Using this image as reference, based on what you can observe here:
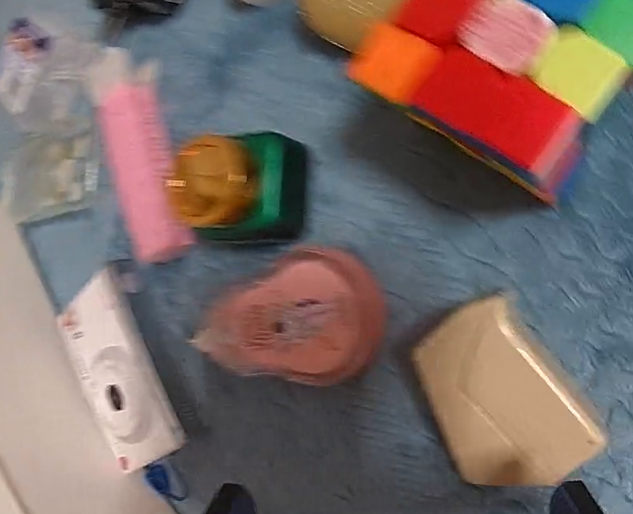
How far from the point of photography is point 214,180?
15.9cm

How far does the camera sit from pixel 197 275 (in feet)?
0.682

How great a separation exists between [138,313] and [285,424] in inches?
3.62

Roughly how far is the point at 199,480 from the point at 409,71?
196 millimetres

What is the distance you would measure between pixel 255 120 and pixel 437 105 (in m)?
0.101

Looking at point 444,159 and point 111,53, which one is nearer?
point 444,159

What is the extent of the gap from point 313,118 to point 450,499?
15.1 cm

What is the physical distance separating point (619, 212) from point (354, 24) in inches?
4.20

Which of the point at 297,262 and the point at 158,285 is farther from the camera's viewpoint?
the point at 158,285

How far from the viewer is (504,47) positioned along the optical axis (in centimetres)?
10.2

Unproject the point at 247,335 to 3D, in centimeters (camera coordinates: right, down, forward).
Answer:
(-2.6, 2.8, 17.8)

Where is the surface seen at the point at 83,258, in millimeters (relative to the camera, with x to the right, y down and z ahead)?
(-127, -5, 247)

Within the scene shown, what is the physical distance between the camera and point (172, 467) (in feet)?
0.724

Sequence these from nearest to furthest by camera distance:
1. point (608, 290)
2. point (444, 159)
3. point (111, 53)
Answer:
point (608, 290)
point (444, 159)
point (111, 53)

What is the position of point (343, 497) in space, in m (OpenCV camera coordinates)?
(0.009, 0.095, 0.178)

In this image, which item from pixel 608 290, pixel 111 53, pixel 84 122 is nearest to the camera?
pixel 608 290

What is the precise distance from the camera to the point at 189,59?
21.3 centimetres

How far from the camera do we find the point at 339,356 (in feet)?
0.535

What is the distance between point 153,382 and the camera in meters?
0.210

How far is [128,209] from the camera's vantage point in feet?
0.672

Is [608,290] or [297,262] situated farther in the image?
[297,262]

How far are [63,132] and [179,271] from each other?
0.428ft

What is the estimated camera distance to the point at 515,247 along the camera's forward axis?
14.9cm
